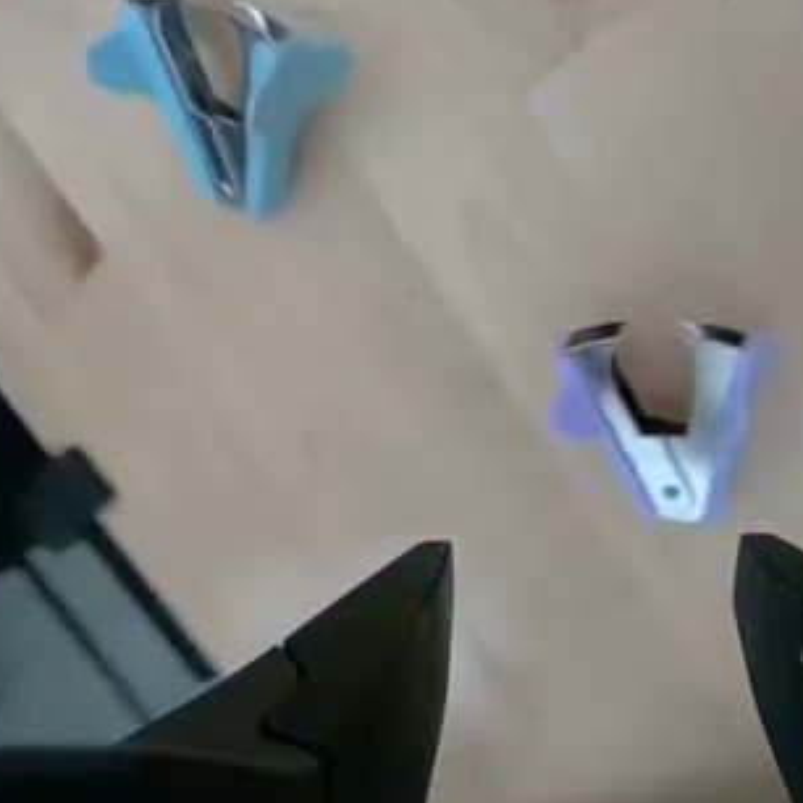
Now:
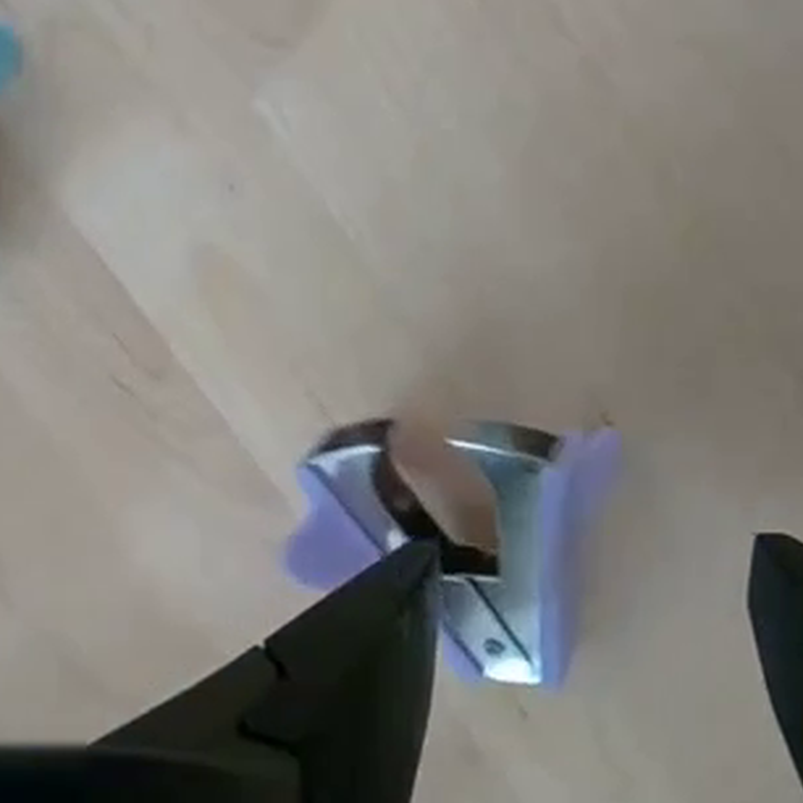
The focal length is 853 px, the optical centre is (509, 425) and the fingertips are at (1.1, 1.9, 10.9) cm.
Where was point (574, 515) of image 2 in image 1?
[746, 385]
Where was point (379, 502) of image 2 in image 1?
[611, 382]
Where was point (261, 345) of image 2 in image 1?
[504, 272]
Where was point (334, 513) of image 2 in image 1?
[578, 389]
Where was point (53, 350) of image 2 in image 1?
[334, 277]
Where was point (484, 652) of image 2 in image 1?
[661, 496]
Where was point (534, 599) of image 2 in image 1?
[708, 455]
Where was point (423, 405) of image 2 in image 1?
[625, 313]
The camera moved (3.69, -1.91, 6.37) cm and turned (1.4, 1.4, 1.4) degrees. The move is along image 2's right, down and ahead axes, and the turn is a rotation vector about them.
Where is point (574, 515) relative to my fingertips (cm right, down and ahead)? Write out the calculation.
Match in image 1: (746, 385)
Lens distortion: small
Without the rotation = (746, 385) rotated by (-1.4, -1.4, -1.4) degrees = (723, 401)
Shift in x = 723 − 574 = 149 px
Pixels from centre = 723 − 509 = 214 px
Depth = (focal length × move right − pixels from centre × move ahead) / shift = (853 × 3.69 − 214 × 6.37) / 149 = (3147.57 − 1363.18) / 149 = 1784.39 / 149 = 12.0 cm
Right of the camera = (x − centre x) × depth / focal length = (574 − 509) × 12.0 / 853 = 0.9 cm
Down from the camera = (y − centre y) × depth / focal length = (515 − 425) × 12.0 / 853 = 1.3 cm
From the fingertips = (right, down, depth) − fingertips = (0.9, 1.3, 12.0) − (1.1, 1.9, 10.9) = (-0.2, -0.6, 1.1) cm
Is that point where the fingertips would close? maybe
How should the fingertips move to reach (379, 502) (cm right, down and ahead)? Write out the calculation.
Match in image 1: (611, 382)
Lens distortion: small
Without the rotation = (611, 382) rotated by (-1.4, -1.4, -1.4) degrees = (589, 401)
Shift in x = 589 − 379 = 210 px
Pixels from centre = 589 − 509 = 80 px
Depth = (focal length × move right − pixels from centre × move ahead) / shift = (853 × 3.69 − 80 × 6.37) / 210 = (3147.57 − 509.6) / 210 = 2637.97 / 210 = 12.6 cm
Right of the camera = (x − centre x) × depth / focal length = (379 − 509) × 12.6 / 853 = -1.9 cm
Down from the camera = (y − centre y) × depth / focal length = (502 − 425) × 12.6 / 853 = 1.1 cm
From the fingertips = (right, down, depth) − fingertips = (-1.9, 1.1, 12.6) − (1.1, 1.9, 10.9) = (-3.0, -0.8, 1.7) cm
Is that point where the fingertips would close? no
